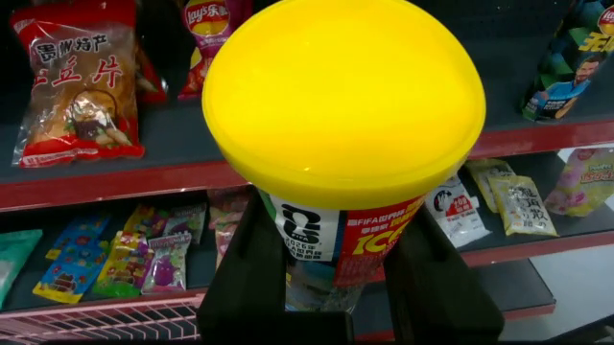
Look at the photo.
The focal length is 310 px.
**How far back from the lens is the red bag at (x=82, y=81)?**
43.7 centimeters

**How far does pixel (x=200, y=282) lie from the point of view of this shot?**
75.4 centimeters

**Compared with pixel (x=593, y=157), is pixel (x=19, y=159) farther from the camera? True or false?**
false

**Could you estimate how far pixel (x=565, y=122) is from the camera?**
46.3 centimeters

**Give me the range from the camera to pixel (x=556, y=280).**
125.7 centimeters

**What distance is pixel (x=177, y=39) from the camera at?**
58.7 centimeters

